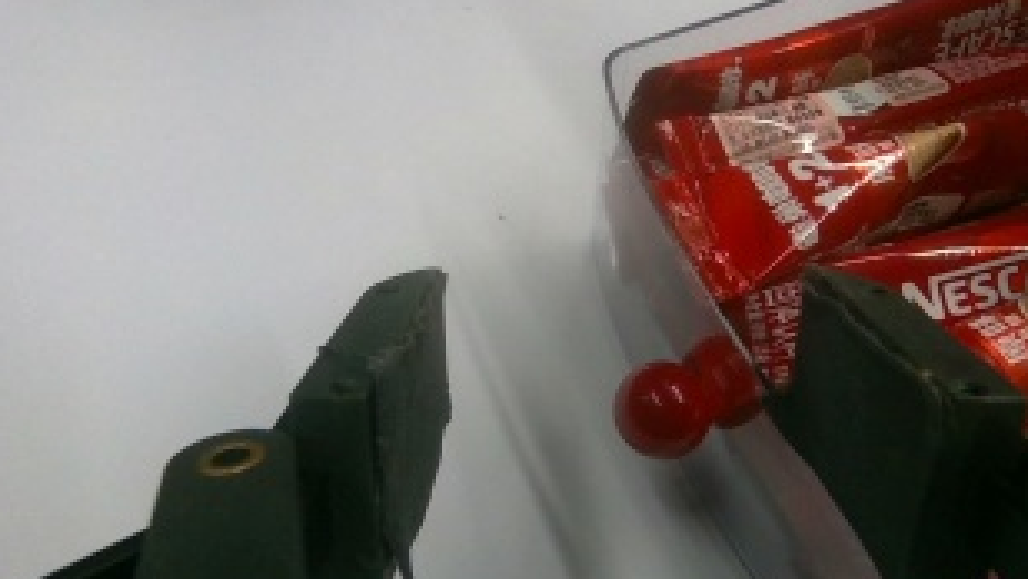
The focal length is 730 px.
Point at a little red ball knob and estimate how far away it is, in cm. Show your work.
Position in the image: (660, 400)
Edge pixels: (617, 410), (710, 410)
Span in the image = 710 - 617 = 93 px
Real span ≈ 1.4 cm
Depth = focal length · real span / span in the image = 730 · 1.4 / 93 = 11.0 cm
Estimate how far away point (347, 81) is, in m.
0.207
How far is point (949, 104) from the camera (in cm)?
14.9
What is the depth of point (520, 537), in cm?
14.2
